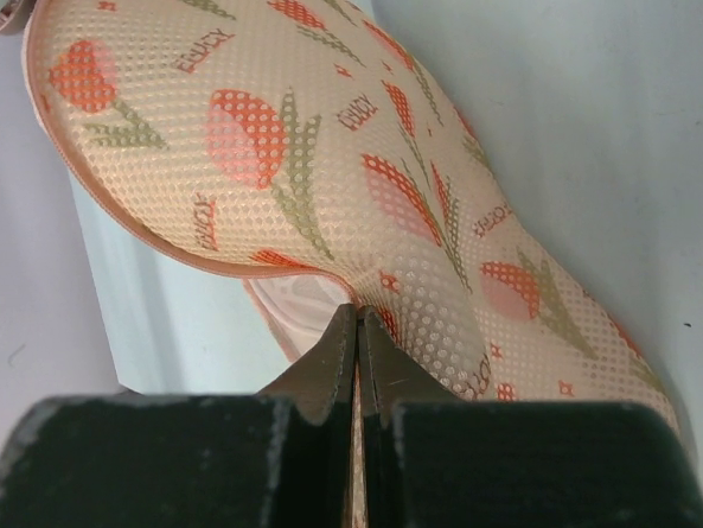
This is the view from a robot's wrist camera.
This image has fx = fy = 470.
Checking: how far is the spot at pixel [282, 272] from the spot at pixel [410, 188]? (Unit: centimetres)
4.9 cm

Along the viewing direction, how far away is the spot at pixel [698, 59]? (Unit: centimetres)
15.6 cm

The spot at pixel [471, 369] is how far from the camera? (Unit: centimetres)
13.0 cm

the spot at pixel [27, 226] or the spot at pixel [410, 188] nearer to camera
the spot at pixel [410, 188]

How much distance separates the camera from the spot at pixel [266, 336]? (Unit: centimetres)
40.1 cm

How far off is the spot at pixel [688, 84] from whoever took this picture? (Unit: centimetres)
15.9 cm

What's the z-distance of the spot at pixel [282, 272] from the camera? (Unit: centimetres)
15.1 cm

